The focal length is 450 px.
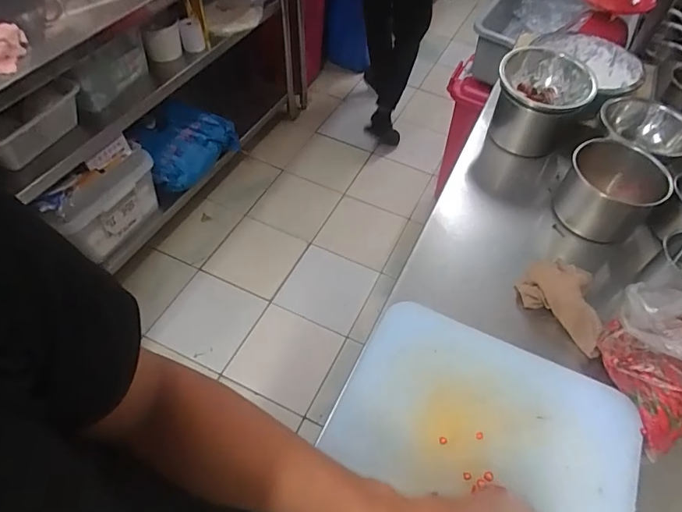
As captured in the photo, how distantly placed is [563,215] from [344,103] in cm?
190.7

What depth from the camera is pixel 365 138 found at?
217.0 cm

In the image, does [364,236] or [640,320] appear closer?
[640,320]

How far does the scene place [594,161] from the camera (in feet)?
2.487

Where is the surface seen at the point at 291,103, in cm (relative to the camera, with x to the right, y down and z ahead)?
(-26.5, -82.8, 247.5)

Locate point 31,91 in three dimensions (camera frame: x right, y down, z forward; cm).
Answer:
(-75.4, -40.0, 113.2)

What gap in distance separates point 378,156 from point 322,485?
196.7cm

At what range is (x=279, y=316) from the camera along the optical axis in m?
1.667

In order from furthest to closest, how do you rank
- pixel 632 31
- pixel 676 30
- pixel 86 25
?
pixel 86 25, pixel 676 30, pixel 632 31

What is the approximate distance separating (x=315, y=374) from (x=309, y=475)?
3.967 feet

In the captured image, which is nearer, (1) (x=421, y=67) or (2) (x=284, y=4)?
(2) (x=284, y=4)

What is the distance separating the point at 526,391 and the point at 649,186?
44.9 centimetres

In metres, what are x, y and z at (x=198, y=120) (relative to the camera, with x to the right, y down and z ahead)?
(-0.558, -0.531, 1.800)

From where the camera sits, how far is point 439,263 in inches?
29.14

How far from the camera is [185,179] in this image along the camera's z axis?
175.8 cm

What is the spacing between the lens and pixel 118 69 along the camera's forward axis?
138.4cm

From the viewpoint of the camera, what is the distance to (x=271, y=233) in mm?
1905

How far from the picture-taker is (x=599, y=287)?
2.254 ft

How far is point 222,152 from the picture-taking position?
1857mm

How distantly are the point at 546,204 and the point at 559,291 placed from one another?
0.229 metres

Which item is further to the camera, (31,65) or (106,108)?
(106,108)

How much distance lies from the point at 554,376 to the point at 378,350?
22.8 cm

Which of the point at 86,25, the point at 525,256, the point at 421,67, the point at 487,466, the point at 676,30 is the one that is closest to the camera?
the point at 487,466
